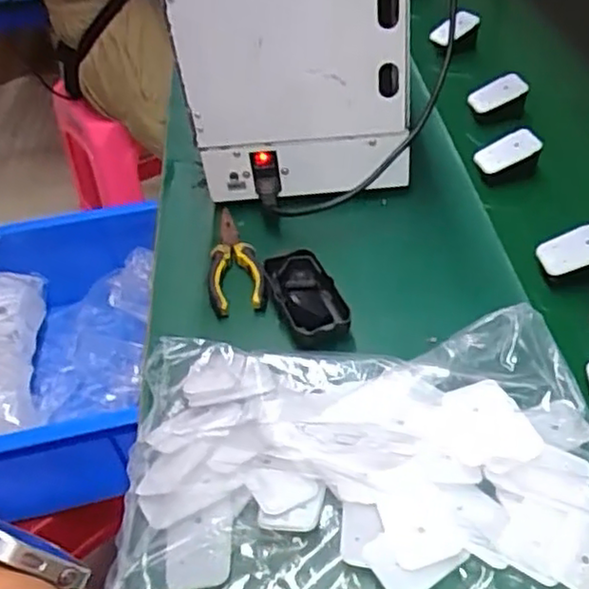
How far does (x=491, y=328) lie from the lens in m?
0.512

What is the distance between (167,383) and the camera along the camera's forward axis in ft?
1.816

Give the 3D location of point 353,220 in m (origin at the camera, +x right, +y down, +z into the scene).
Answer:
(0.066, -0.080, 0.742)

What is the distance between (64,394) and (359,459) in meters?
0.560

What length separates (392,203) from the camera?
730 millimetres

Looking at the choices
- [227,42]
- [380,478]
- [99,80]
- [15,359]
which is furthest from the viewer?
[99,80]

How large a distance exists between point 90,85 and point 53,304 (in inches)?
24.18

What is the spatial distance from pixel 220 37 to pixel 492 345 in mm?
366

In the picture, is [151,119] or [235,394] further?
[151,119]

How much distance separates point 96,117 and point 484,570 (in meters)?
1.362

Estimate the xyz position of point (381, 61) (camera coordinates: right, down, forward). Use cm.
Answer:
(8.2, -21.5, 64.0)

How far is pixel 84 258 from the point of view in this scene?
1015 millimetres

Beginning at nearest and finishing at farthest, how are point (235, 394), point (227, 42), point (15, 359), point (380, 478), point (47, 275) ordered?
1. point (380, 478)
2. point (235, 394)
3. point (227, 42)
4. point (15, 359)
5. point (47, 275)

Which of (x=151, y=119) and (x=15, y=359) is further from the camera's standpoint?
(x=151, y=119)

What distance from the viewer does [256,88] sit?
667 millimetres

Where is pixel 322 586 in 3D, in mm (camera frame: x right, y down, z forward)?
(18, 191, 430)

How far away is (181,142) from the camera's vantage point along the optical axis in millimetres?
840

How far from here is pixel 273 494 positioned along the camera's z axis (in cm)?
46.7

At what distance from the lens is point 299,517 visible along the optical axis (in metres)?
0.454

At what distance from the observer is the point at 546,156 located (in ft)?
4.376

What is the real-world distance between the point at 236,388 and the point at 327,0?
13.48 inches

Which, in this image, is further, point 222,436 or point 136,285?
point 136,285

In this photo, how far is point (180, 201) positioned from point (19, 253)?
0.342 metres
